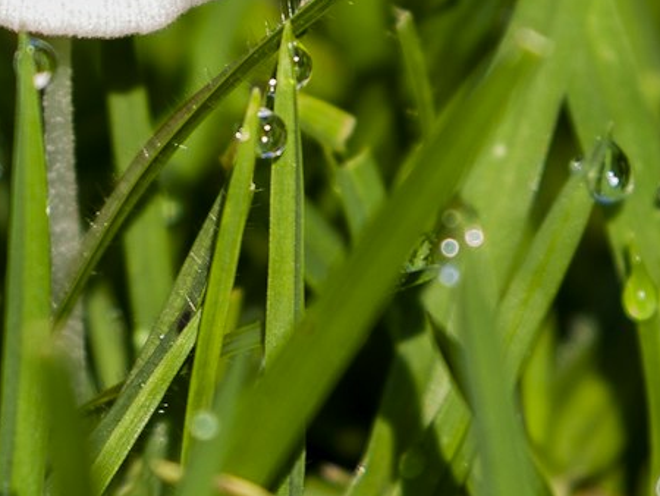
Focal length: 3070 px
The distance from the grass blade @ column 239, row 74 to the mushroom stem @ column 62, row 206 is 0.7 inches.
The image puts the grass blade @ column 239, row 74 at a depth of 7.1 inches.
